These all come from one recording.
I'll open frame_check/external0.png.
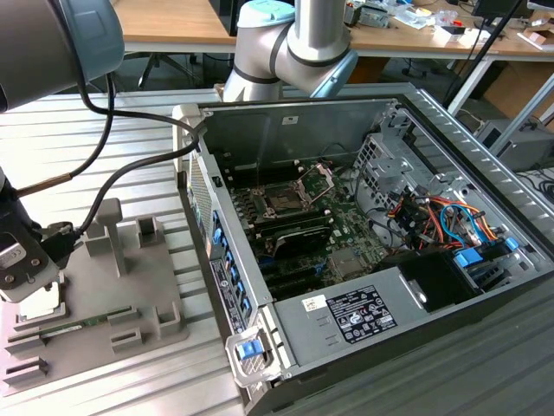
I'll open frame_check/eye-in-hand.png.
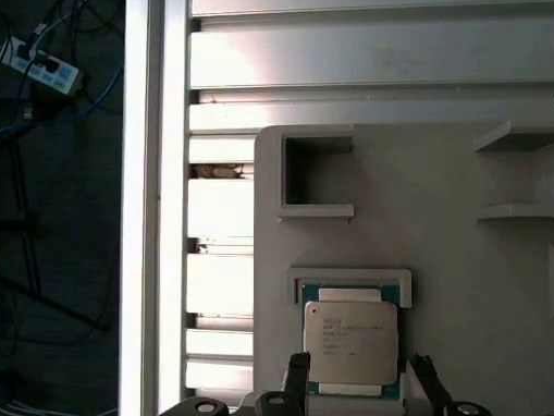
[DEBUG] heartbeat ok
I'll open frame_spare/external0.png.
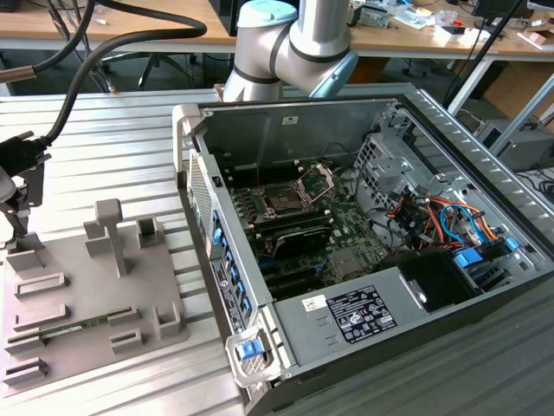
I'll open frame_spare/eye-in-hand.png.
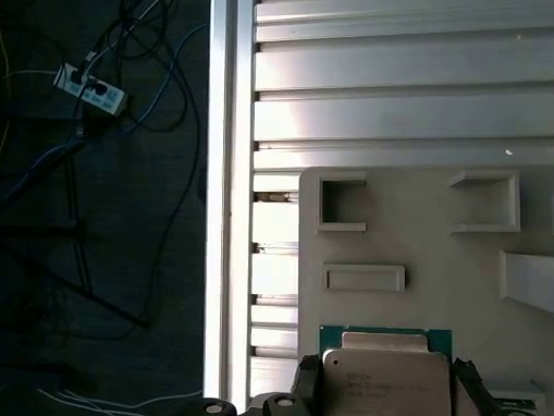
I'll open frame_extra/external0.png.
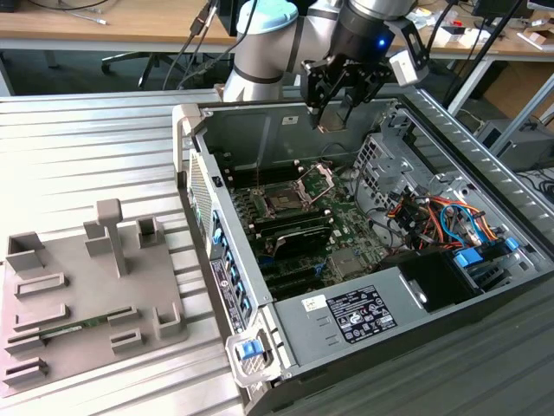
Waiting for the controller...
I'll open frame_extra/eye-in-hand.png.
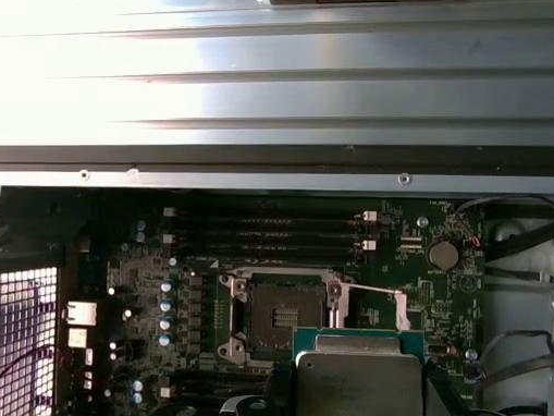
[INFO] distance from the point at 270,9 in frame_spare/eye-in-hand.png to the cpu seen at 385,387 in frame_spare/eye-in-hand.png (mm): 299
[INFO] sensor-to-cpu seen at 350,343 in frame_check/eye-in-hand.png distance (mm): 196
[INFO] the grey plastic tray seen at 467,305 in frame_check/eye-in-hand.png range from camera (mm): 206
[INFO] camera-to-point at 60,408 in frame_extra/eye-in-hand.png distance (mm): 309
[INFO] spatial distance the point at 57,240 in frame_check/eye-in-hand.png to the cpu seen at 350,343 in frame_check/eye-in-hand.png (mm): 1081
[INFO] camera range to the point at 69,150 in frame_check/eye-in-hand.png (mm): 1098
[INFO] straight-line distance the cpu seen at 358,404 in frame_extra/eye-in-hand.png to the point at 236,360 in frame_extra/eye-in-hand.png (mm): 195
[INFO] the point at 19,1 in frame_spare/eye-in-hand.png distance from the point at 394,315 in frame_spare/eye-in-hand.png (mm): 1506
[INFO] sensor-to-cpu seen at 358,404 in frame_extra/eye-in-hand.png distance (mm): 144
